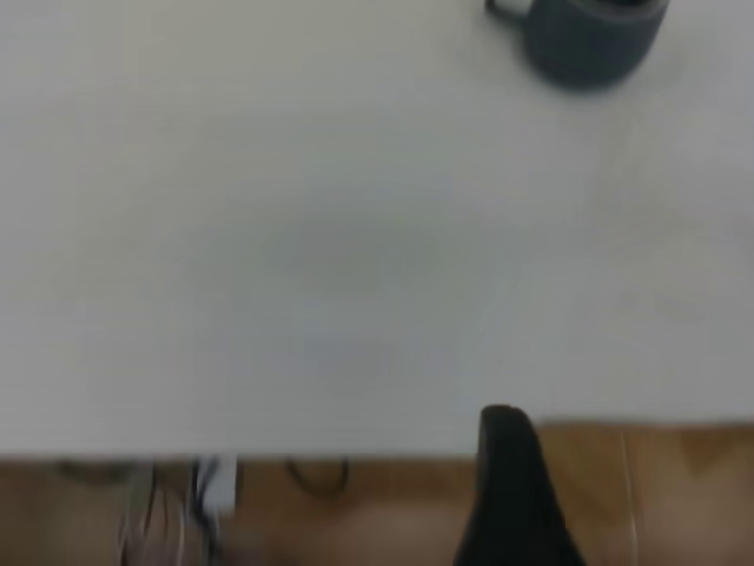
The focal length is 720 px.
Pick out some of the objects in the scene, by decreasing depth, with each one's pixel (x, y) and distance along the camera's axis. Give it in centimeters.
- black cable: [339, 486], 130.3 cm
- black cable: [198, 488], 129.2 cm
- dark gray mug: [582, 44], 50.5 cm

